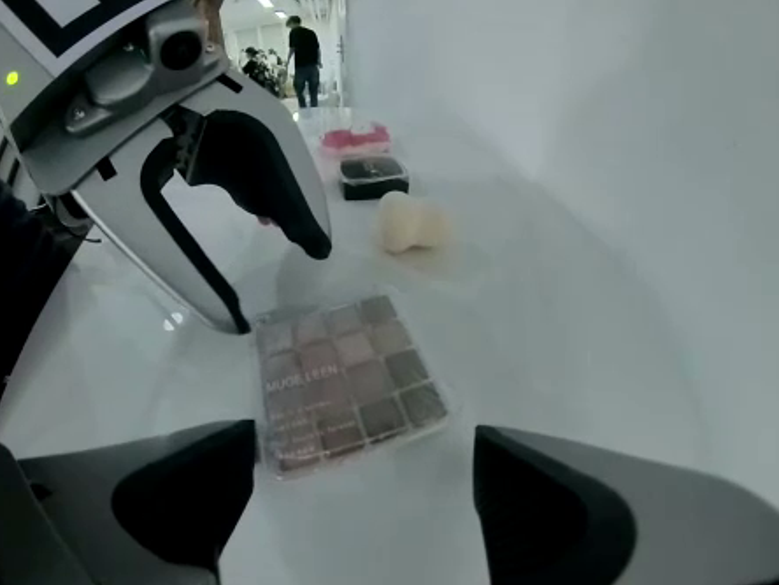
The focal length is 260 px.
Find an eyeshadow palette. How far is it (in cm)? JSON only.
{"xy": [341, 378], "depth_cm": 12.5}
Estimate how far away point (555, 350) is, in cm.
12.7
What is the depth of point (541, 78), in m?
0.203
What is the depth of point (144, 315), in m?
0.153
